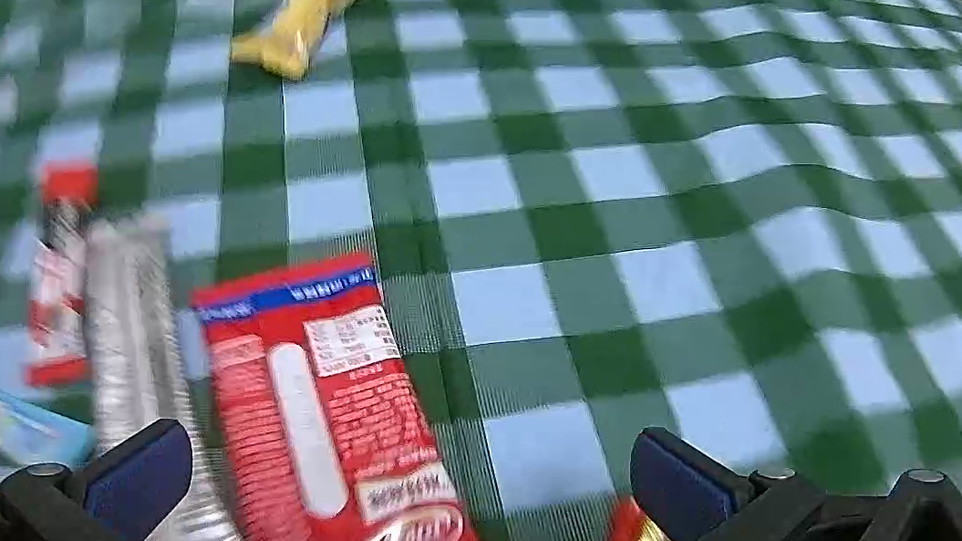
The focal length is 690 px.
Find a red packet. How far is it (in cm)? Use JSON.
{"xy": [355, 520], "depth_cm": 17.0}
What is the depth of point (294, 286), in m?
0.227
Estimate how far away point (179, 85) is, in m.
0.311
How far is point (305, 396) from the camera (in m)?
0.196
